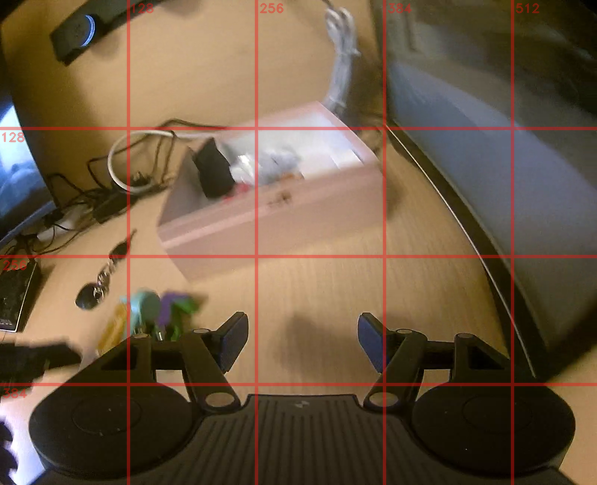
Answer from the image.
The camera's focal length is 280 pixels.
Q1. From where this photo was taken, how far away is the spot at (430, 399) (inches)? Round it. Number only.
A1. 2

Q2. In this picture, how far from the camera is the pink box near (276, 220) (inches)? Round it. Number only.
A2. 9

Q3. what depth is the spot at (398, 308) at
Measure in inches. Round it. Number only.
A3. 7

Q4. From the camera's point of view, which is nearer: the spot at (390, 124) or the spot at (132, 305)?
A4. spot at (132, 305)

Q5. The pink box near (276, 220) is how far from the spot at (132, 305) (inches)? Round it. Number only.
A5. 6

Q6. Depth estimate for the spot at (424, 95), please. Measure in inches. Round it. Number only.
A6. 8

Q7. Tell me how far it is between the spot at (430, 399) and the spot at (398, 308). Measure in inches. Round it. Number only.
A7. 5

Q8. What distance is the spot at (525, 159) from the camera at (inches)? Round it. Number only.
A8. 4

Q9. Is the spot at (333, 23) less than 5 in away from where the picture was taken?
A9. Nope.

